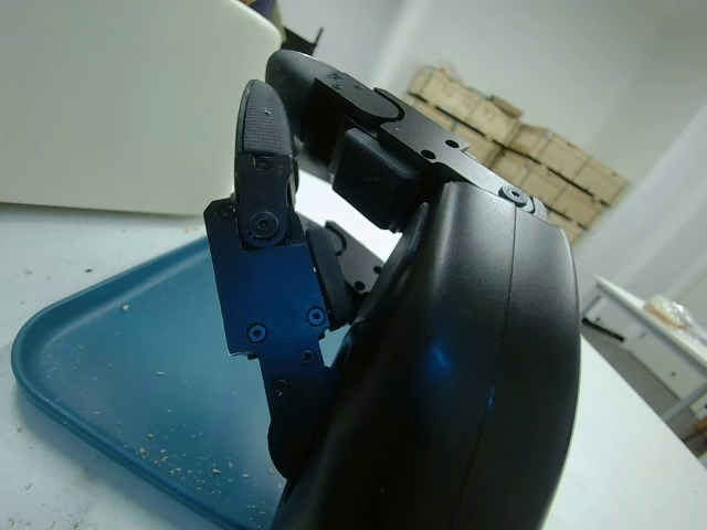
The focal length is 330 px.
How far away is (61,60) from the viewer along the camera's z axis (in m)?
0.163

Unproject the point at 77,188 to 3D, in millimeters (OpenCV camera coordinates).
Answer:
(-165, -45, 204)

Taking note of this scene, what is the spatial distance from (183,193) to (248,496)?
21.5cm

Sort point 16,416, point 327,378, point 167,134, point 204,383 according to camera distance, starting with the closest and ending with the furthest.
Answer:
1. point 327,378
2. point 16,416
3. point 204,383
4. point 167,134

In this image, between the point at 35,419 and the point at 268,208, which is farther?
the point at 35,419

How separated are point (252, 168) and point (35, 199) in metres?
0.197

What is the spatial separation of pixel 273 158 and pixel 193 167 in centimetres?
20.5

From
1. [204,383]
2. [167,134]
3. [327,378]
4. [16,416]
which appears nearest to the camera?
[327,378]

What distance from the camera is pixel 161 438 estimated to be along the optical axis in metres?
0.127

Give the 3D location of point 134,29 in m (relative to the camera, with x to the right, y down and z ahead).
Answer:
(-0.113, -0.125, 0.176)

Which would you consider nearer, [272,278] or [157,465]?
[272,278]

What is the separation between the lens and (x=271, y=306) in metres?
0.075

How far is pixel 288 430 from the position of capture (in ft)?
0.239

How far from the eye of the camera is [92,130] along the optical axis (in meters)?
0.191

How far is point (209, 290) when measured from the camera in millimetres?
213

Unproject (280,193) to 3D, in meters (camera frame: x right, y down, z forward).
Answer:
(-0.015, -0.016, 0.078)

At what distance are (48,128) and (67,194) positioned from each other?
0.042 m

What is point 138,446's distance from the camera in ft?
0.395

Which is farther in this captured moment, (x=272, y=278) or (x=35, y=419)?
(x=35, y=419)

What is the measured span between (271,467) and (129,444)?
0.055m

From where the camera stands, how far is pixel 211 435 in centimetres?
13.8

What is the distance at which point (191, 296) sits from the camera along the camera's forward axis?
200mm

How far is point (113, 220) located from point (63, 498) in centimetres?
18.1
